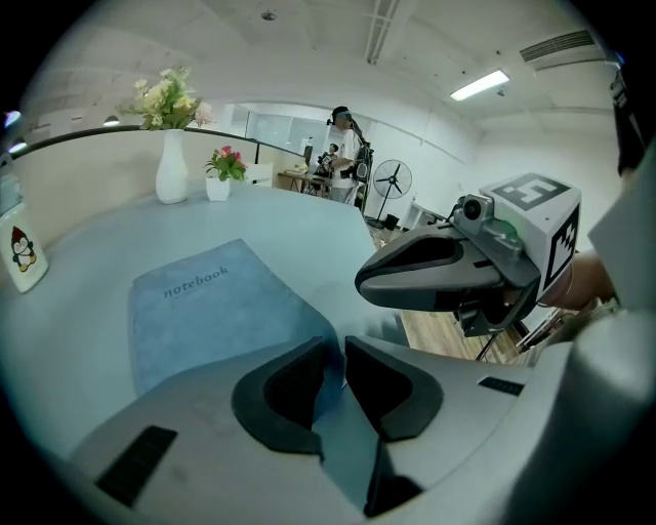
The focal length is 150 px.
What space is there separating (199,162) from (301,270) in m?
0.827

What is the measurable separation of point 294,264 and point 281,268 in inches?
0.87

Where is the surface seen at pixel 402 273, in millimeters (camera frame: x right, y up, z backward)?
(52, -8, -107)

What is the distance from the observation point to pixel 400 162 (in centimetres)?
253.2

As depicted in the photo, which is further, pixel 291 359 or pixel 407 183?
pixel 407 183

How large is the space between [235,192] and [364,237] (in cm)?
47.7

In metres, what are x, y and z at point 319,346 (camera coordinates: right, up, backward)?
(-0.007, -0.052, -0.089)

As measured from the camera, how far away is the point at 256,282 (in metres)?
0.165

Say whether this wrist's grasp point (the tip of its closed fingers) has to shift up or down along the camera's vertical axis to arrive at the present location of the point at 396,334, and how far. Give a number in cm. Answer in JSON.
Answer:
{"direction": "down", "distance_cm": 2.9}

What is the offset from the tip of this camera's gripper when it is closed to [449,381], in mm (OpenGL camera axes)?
(35, 9, 70)

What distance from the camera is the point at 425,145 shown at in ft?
8.345

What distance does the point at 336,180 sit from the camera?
151.6 centimetres

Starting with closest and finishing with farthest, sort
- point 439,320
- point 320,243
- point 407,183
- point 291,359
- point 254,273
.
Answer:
1. point 291,359
2. point 254,273
3. point 320,243
4. point 439,320
5. point 407,183

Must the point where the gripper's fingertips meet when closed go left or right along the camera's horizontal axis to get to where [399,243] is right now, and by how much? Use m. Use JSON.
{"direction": "right", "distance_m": 0.056}

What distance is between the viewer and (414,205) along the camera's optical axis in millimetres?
3045

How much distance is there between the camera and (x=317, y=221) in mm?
392

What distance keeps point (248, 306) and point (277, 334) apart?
0.039 meters

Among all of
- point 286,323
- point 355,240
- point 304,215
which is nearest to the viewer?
point 286,323

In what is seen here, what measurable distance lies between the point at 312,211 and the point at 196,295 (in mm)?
395

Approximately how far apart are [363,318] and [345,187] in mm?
1620

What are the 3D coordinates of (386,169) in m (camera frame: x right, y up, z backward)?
(1.117, 1.831, -2.708)

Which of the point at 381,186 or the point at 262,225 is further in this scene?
the point at 381,186

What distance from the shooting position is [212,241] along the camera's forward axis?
21.3cm

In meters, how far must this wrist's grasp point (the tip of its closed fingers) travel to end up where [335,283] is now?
0.101

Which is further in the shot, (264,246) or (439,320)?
(439,320)

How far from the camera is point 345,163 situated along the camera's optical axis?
137.3cm

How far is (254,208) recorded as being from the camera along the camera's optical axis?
1.229 ft
